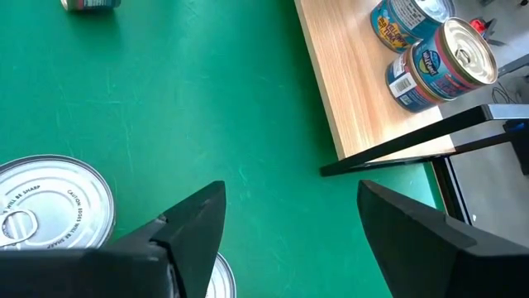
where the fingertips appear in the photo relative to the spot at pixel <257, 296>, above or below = Above.
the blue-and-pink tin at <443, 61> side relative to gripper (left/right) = Right.
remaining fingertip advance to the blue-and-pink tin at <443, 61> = 0.205 m.
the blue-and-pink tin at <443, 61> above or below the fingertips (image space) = Above.
